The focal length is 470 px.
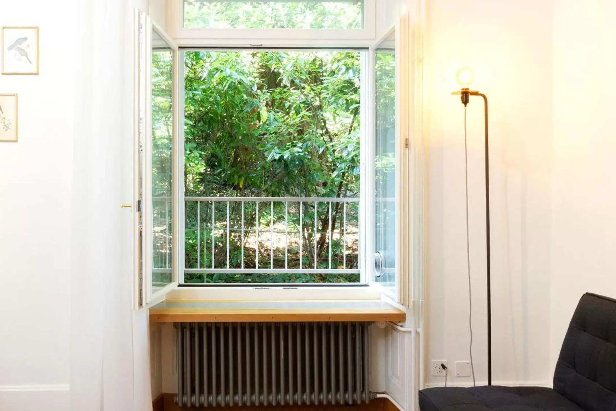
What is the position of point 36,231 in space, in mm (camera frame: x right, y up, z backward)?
(-1469, -142, -2495)

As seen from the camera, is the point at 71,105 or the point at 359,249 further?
the point at 359,249

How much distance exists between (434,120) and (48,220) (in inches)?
84.9

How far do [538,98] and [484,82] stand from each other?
302 mm

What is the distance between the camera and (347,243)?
4.43 meters

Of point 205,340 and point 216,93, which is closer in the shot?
point 205,340

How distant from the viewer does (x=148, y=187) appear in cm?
233

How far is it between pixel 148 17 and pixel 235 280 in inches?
106

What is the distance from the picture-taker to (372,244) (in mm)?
2978

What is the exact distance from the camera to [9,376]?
2489 millimetres

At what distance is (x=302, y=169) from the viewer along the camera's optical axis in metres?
4.44

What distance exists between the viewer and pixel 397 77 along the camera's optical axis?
2.47 m

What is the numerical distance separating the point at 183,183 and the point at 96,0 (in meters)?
1.12

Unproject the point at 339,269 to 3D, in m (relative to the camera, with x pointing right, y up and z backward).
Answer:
(0.24, -0.48, -3.65)

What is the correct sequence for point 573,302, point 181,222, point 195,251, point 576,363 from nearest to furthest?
point 576,363
point 573,302
point 181,222
point 195,251

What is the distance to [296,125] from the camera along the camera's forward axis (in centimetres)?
449

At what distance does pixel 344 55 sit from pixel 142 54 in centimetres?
252

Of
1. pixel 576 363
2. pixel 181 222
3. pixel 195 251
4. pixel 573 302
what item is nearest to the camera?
pixel 576 363

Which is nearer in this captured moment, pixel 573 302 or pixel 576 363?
pixel 576 363

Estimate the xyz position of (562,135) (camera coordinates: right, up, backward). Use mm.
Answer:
(1312, 361, -2528)

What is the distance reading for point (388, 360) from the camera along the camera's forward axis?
2.84m

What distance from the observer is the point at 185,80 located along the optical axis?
13.2ft

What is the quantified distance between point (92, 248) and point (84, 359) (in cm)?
56
